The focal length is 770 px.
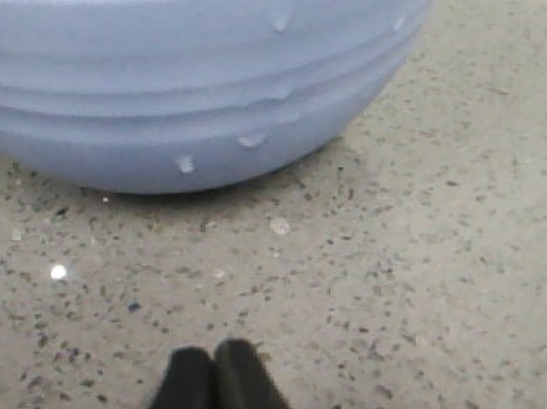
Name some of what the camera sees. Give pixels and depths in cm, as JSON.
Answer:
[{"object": "speckled stone desk", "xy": [464, 305], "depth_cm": 17.4}]

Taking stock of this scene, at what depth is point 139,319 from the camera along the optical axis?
6.71 inches

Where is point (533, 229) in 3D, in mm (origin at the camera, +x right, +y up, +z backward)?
(63, -6, -194)

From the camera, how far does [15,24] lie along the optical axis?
134mm

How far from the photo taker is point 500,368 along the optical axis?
0.527 ft

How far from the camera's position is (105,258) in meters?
0.186

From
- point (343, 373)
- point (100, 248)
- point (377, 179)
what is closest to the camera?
point (343, 373)

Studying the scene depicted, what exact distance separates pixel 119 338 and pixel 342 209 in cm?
6.8

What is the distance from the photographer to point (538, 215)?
0.652ft

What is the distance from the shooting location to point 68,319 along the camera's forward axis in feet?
0.559

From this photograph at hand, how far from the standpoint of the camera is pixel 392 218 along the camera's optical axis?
0.649ft

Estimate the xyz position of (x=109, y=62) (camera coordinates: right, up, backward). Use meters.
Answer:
(-0.030, 0.026, -0.139)

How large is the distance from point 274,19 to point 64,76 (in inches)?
1.61

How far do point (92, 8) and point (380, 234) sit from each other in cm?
9.5

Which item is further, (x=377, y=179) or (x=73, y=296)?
(x=377, y=179)

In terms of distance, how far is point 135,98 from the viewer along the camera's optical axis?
0.481 ft

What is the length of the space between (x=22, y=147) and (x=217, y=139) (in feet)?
0.143

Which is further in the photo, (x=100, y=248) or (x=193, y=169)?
(x=100, y=248)
